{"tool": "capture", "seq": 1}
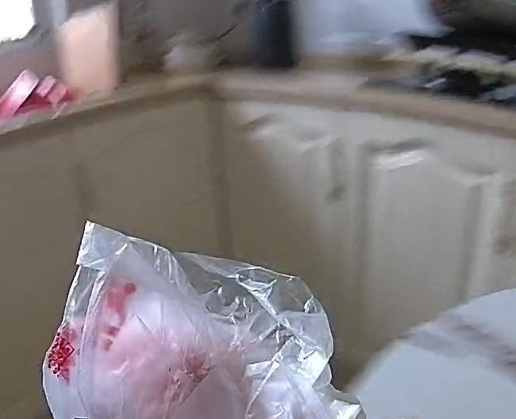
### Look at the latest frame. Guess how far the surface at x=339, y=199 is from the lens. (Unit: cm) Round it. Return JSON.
{"value_cm": 112}

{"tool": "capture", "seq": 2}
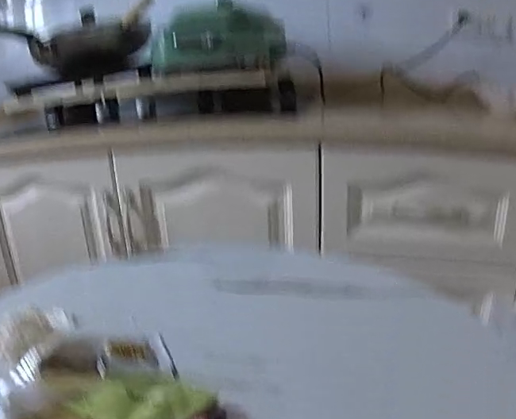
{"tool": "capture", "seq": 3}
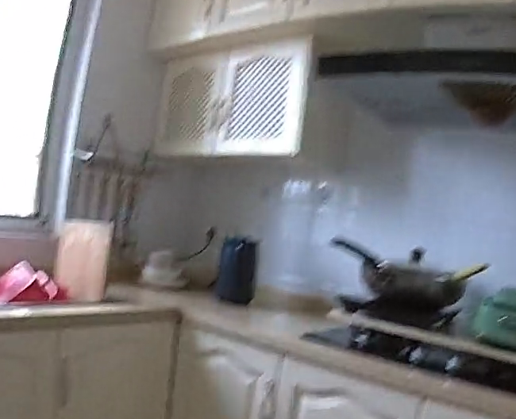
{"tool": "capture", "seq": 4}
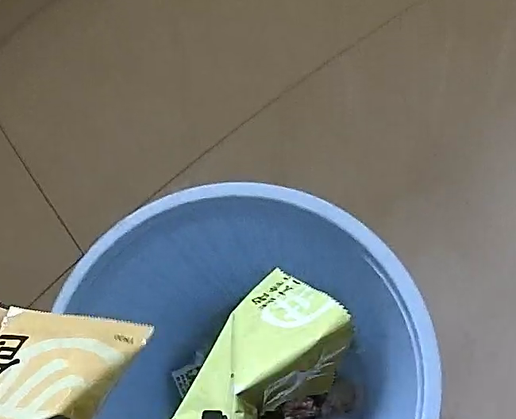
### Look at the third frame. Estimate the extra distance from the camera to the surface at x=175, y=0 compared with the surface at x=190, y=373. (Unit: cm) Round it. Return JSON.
{"value_cm": 55}

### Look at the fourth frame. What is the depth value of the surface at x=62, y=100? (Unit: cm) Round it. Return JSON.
{"value_cm": 56}

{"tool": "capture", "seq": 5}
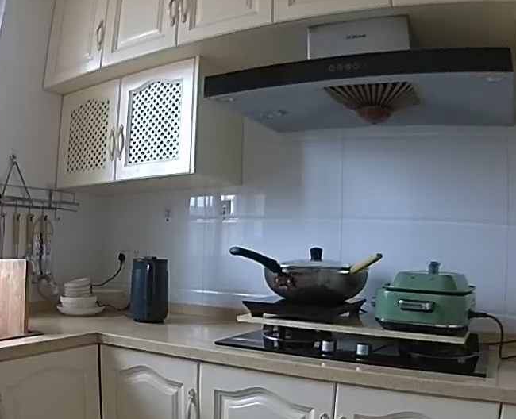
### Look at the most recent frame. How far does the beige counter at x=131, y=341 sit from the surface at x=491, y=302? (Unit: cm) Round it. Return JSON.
{"value_cm": 118}

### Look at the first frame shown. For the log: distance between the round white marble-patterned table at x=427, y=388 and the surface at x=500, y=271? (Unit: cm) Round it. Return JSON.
{"value_cm": 69}

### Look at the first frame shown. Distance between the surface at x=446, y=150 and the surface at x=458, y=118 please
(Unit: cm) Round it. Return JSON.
{"value_cm": 7}

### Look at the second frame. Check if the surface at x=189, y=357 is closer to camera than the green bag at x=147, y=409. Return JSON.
{"value": false}

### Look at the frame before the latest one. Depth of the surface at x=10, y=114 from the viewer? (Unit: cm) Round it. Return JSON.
{"value_cm": 57}

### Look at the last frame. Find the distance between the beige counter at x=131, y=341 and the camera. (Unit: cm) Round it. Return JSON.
{"value_cm": 144}

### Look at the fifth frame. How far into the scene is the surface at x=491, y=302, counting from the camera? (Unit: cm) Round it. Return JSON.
{"value_cm": 149}

